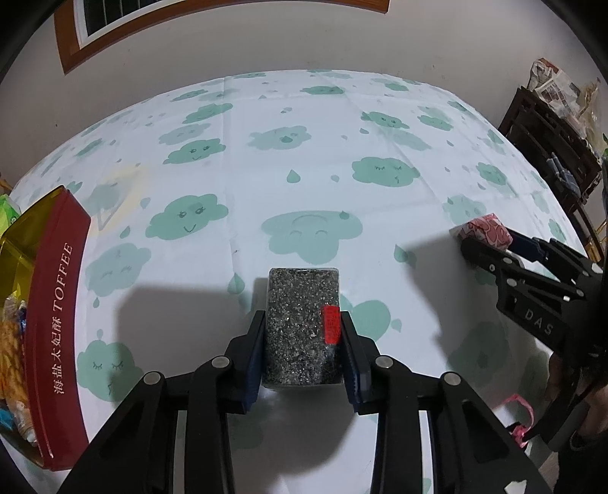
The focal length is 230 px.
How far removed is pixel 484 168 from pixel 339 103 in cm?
22.0

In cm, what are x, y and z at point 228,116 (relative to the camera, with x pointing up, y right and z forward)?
(17.6, -9.2, 24.2)

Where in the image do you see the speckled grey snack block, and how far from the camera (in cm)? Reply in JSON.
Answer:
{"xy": [300, 327], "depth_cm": 10.0}

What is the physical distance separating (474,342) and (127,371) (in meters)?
0.231

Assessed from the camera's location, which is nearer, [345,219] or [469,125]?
[345,219]

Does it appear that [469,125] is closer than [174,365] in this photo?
No

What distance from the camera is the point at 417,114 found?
0.284m

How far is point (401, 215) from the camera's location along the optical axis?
0.563 ft

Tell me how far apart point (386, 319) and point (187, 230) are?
0.149m

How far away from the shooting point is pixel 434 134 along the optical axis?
10.02 inches

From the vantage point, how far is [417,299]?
138mm

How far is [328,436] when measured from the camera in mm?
97

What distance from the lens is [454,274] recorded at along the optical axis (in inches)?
5.82

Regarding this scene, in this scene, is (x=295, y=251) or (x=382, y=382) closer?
(x=382, y=382)

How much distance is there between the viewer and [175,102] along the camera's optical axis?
11.16 inches

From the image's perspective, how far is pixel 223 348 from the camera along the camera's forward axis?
0.118m

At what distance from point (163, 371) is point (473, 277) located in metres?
0.225

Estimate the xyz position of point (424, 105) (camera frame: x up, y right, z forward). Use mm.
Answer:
(276, 219, 313)
